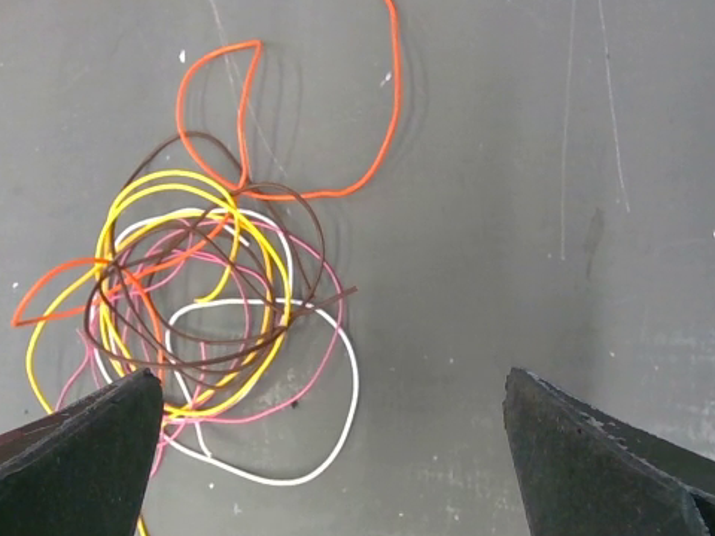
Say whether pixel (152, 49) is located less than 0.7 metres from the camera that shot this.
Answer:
yep
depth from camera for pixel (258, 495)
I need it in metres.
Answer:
It's about 0.253 metres away.
